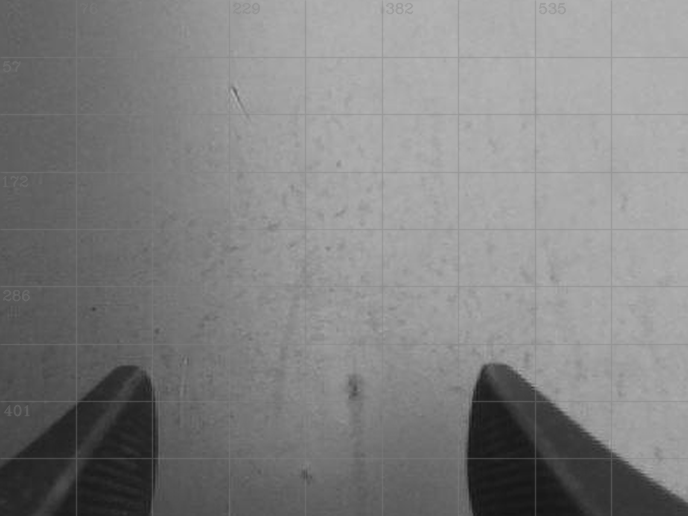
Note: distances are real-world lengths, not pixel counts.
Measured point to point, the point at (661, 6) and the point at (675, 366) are 0.150 m apart.
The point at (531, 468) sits 0.096 m from the camera.
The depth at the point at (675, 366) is 0.293 m.
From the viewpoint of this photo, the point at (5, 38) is 0.364 m away.
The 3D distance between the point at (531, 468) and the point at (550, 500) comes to 0.006 m.
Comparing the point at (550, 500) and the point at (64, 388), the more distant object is the point at (64, 388).
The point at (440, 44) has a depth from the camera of 0.334 m.
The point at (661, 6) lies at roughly 0.324 m from the camera.
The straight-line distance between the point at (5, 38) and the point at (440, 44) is 0.214 m.
